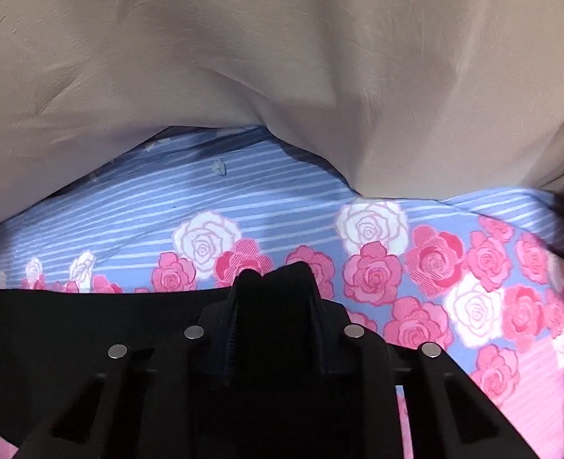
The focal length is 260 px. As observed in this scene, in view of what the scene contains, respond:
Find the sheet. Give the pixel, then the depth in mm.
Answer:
[423, 279], 120 mm

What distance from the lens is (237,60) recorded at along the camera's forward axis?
93 millimetres

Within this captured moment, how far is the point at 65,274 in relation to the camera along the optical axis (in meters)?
0.160

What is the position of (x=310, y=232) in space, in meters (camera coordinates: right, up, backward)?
(0.016, -0.002, -0.144)

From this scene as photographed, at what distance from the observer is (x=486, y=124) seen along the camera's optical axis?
0.297ft

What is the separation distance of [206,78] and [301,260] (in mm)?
108

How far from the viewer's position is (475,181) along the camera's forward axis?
129 millimetres

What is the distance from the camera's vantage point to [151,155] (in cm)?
19.4

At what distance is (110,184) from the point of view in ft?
0.628

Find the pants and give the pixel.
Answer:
[64, 321]

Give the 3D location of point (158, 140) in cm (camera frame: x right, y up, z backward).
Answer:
(-10.6, 7.5, -19.5)

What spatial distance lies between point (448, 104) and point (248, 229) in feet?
0.413

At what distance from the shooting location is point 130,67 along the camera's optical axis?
9.3cm

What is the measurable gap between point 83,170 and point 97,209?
37 millimetres

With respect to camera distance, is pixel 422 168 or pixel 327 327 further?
pixel 422 168

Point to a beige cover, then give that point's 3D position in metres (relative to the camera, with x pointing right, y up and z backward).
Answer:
[275,47], at (-0.002, 0.071, -0.083)

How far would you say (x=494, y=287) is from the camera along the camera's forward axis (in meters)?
0.108

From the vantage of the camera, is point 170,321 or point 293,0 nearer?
point 293,0

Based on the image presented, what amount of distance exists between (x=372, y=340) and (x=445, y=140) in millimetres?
99

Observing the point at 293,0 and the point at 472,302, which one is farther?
the point at 472,302
